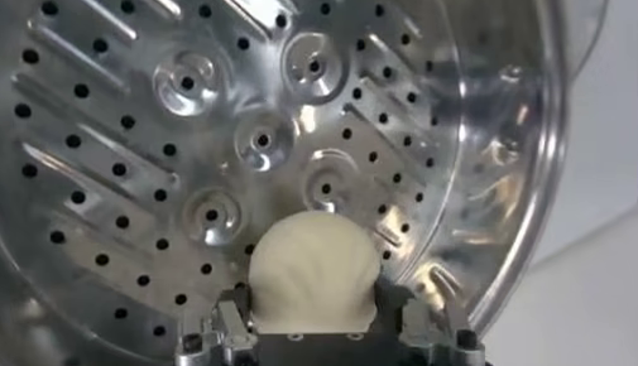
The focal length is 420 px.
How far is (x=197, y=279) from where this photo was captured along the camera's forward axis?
0.772ft

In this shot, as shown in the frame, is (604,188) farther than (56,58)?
Yes

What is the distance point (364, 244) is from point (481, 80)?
0.416 feet

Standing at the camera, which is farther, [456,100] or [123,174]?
[456,100]

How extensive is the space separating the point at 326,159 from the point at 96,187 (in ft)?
0.42

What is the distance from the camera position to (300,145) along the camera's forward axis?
0.801 feet

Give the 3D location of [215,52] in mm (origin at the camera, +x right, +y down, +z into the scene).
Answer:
(-54, -68, 217)

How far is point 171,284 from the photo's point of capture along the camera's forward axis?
227 mm

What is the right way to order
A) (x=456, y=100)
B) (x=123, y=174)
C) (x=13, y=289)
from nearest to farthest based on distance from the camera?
(x=13, y=289) < (x=123, y=174) < (x=456, y=100)

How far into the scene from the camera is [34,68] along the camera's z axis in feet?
0.60

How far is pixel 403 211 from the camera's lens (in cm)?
27.9

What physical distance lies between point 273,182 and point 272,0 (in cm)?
9.9

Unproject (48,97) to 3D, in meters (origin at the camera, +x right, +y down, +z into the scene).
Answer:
(-0.127, -0.040, 0.188)

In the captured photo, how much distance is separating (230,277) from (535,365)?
369 mm

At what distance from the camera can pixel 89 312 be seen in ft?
0.68

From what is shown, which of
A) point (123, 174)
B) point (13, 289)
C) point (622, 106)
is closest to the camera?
point (13, 289)

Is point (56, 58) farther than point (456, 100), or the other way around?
point (456, 100)

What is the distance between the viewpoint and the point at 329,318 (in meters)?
0.23

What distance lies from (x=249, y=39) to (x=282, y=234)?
10.8 centimetres

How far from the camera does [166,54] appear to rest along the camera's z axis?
0.21 meters

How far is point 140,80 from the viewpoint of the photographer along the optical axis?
20.4 cm

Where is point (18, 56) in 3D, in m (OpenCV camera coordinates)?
(-0.134, -0.057, 0.179)

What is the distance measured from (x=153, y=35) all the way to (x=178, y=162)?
0.209 feet
